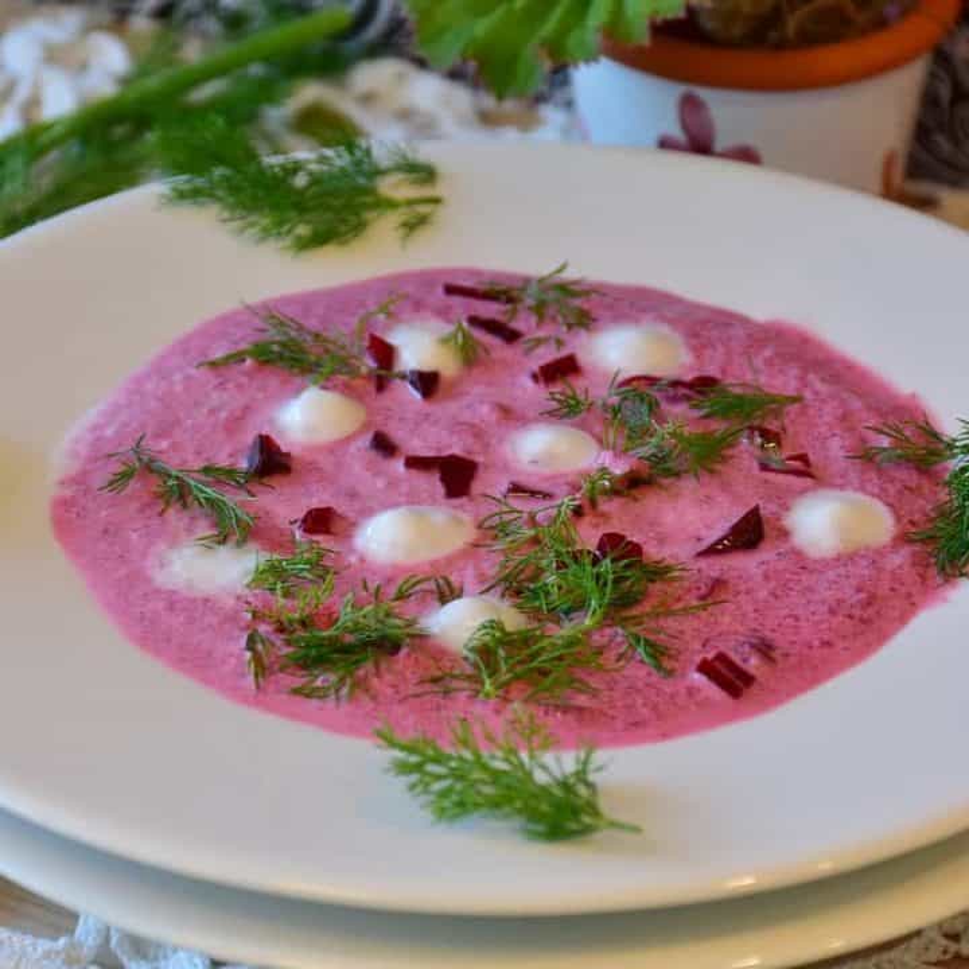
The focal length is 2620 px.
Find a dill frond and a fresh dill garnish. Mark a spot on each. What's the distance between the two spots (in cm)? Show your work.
Dill frond: pixel (502, 781), depth ≈ 42.6 cm
Fresh dill garnish: pixel (298, 187), depth ≈ 60.0 cm
Difference across the image ≈ 12.5 cm
Depth difference = 60.0 - 42.6 = 17.4 cm
Straight-line distance = sqrt(difference across the image^2 + depth difference^2) = sqrt(12.5^2 + 17.4^2) = 21.4 cm
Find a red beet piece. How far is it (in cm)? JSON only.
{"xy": [447, 471], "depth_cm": 51.4}
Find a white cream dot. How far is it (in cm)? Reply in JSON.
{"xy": [412, 534], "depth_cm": 48.9}
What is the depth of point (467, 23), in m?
0.625
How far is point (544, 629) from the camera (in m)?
0.470
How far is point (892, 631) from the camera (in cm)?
47.7
